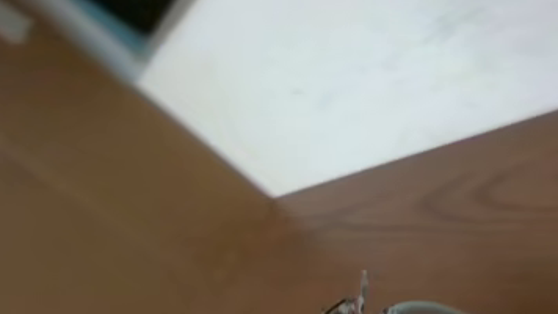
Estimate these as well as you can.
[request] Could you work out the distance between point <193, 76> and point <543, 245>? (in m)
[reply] 0.631 meters.
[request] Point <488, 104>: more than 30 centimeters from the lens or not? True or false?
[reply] True.
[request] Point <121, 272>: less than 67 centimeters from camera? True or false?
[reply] False.
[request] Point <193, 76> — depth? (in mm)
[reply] 873 millimeters.
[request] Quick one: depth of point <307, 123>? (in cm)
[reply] 79.1 centimeters.
